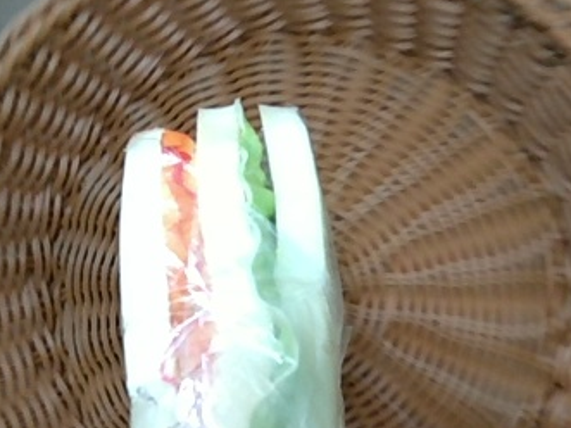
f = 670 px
true distance the sandwich at <228, 349> to the basket at <549, 318> = 0.176 m
Distance (the point at <404, 256>, the point at <61, 270>) = 0.152 m
viewer distance to the sandwich at <228, 349> = 0.128 m
more distant of the point at <35, 33> / the point at <61, 270> = the point at <61, 270>
